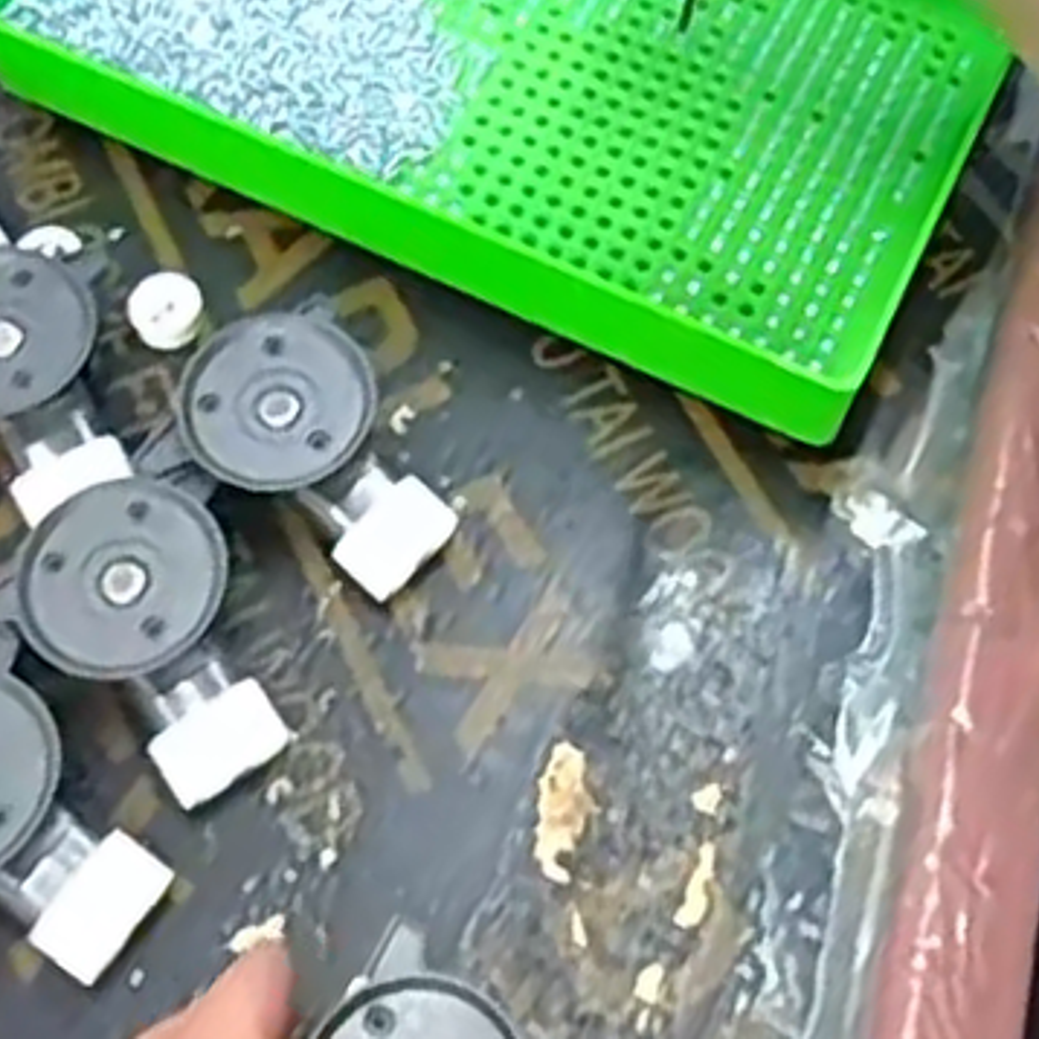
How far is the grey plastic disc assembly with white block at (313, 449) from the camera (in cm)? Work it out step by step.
Opposite edges: (204, 341), (443, 549)
Physical size ≈ 7.2 cm
Size in pixels = √((443 − 204)² + (549 − 341)²) = 317 px
Focal length ≈ 1630 px
Depth = focal length × physical size ÷ size in pixels = 1630 × 7.2 ÷ 317 = 37.0 cm
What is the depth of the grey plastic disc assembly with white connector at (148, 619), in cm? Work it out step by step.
Opposite edges: (49, 500), (282, 751)
Physical size ≈ 7.5 cm
Size in pixels = √((282 − 49)² + (751 − 500)²) = 342 px
Depth = focal length × physical size ÷ size in pixels = 1630 × 7.5 ÷ 342 = 35.7 cm
